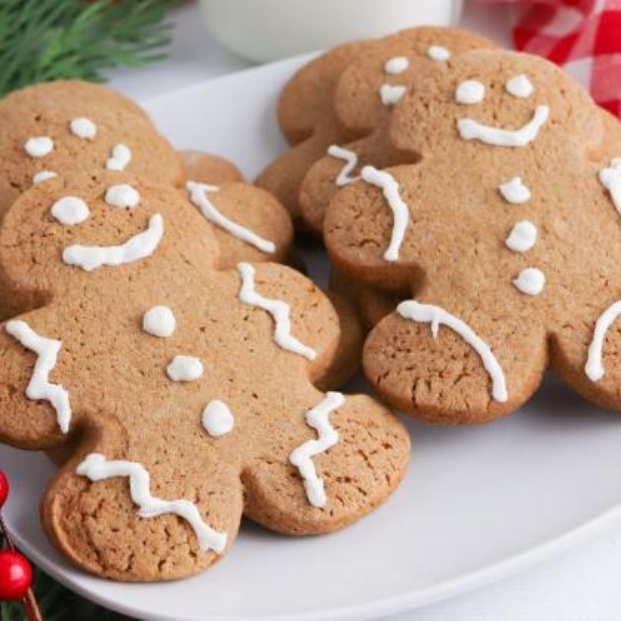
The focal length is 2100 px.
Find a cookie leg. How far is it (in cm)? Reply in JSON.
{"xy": [143, 513], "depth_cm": 37.7}
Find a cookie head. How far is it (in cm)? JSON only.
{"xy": [394, 73], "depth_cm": 46.3}
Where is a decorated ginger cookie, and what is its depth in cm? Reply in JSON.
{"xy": [171, 386], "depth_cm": 39.3}
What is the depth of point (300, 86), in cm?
48.1
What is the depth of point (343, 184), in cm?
43.8
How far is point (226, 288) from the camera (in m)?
0.409
